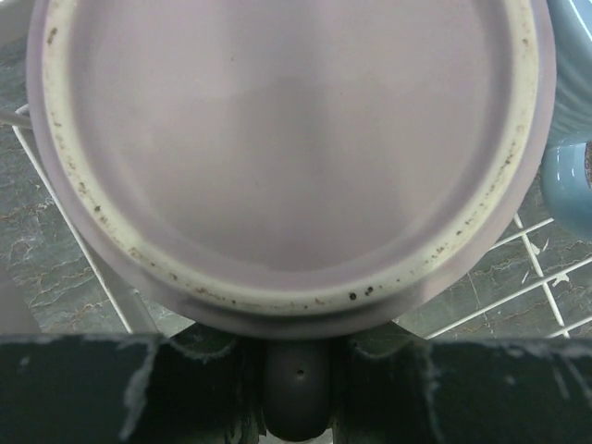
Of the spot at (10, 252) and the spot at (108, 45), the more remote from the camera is the spot at (10, 252).
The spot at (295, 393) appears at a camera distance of 7.6 cm.
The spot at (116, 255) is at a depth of 6.7 cm.
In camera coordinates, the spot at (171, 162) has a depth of 6.8 cm.
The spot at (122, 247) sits 6.6 cm from the camera.
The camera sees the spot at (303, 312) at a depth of 6.8 cm.
